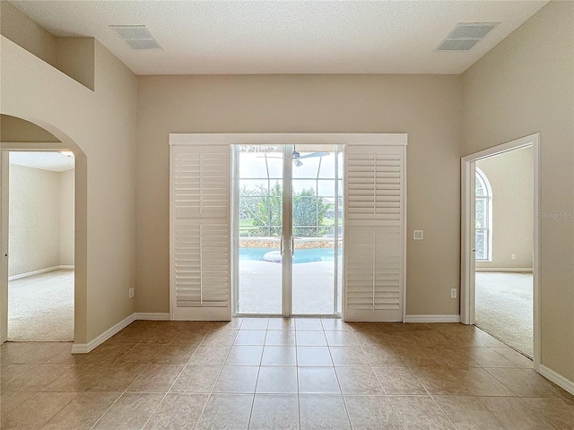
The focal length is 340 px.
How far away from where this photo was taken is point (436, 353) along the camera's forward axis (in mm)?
3252

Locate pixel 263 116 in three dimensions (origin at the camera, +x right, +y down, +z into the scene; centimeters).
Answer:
(-30, -123, 418)

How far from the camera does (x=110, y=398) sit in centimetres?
245

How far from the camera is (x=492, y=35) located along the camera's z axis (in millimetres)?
3248

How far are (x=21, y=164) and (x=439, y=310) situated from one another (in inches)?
325

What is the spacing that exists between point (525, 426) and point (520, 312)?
9.78 feet

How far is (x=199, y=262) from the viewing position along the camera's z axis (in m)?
4.19

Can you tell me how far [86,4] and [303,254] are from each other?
334 cm

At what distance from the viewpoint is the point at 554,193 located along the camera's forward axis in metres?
2.70

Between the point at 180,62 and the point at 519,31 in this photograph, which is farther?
the point at 180,62

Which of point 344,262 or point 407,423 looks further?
point 344,262

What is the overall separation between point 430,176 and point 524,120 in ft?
4.05

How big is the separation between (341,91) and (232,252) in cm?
244

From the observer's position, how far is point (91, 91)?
130 inches

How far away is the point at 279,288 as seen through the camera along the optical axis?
439cm

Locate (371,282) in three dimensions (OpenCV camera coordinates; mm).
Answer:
(1048, 837, 4148)

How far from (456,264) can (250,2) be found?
12.0 ft

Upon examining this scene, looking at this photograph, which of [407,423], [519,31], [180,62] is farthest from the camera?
[180,62]

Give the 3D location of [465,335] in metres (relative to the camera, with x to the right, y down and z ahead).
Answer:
(1.98, 1.34, 3.73)

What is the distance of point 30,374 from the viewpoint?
279cm

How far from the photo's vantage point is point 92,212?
10.9 feet

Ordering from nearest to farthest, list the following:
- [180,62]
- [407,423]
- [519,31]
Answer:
1. [407,423]
2. [519,31]
3. [180,62]
